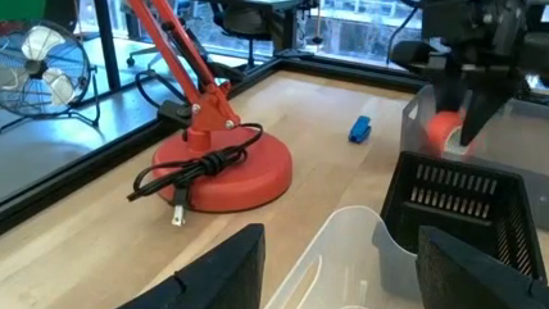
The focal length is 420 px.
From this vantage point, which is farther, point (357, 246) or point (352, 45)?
point (352, 45)

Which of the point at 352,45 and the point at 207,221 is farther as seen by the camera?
the point at 352,45

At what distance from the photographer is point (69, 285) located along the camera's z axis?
0.312 m

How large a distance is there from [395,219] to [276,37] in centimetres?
228.4

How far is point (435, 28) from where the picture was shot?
385 mm

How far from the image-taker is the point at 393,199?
0.348m

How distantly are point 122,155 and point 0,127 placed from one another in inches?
102.33

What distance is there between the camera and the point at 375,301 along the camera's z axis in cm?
29.5

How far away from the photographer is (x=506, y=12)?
37.9cm

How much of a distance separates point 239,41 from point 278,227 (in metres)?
3.224

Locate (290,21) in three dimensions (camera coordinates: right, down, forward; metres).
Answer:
(0.096, -0.763, 2.406)

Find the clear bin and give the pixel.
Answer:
[527,160]

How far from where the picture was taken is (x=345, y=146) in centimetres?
53.2

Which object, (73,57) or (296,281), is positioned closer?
(296,281)

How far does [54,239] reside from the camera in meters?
0.358

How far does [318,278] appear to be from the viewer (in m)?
0.255

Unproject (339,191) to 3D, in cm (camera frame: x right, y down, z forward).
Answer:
(6.9, 4.0, 43.7)

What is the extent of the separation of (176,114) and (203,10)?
10.515ft
